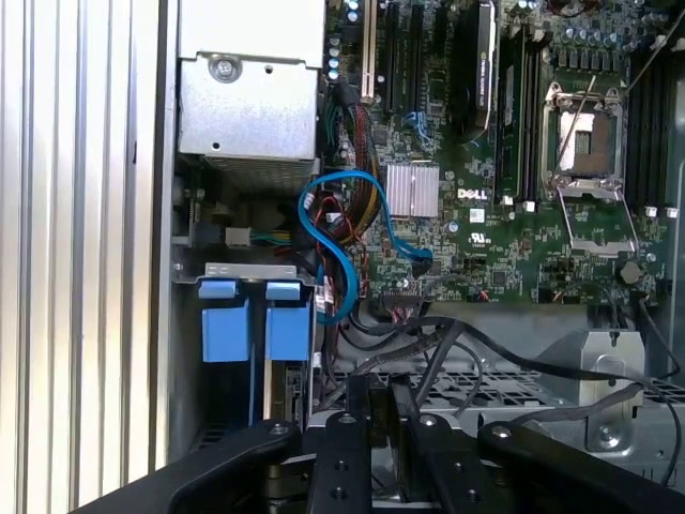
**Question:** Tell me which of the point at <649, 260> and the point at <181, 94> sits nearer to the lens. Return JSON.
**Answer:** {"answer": "point at <181, 94>"}

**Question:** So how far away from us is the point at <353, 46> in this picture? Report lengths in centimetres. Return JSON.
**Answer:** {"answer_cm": 34.0}

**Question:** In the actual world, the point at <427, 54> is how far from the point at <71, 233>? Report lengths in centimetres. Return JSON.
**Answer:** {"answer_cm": 32.8}

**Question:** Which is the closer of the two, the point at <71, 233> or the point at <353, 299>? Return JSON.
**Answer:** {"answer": "point at <353, 299>"}

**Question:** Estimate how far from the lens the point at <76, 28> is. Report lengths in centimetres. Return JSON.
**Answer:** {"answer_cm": 33.7}

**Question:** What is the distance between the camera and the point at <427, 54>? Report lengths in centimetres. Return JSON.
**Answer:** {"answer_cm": 35.2}

